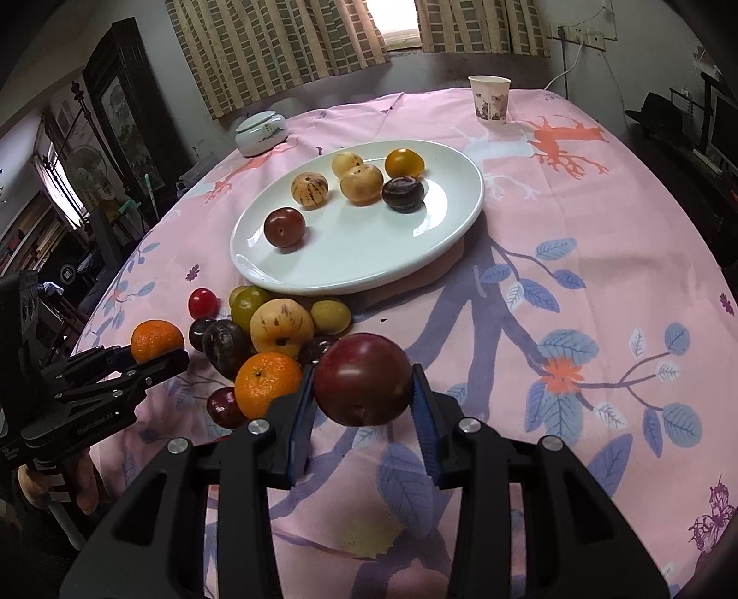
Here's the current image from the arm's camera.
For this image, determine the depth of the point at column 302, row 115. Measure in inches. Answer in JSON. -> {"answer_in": 27.4}
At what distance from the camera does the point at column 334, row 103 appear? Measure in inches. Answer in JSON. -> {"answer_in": 41.1}
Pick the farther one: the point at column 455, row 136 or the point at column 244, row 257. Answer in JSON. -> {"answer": "point at column 455, row 136"}
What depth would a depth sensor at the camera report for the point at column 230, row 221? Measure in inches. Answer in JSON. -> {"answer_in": 14.6}
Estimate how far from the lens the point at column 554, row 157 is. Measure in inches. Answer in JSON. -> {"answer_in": 10.4}
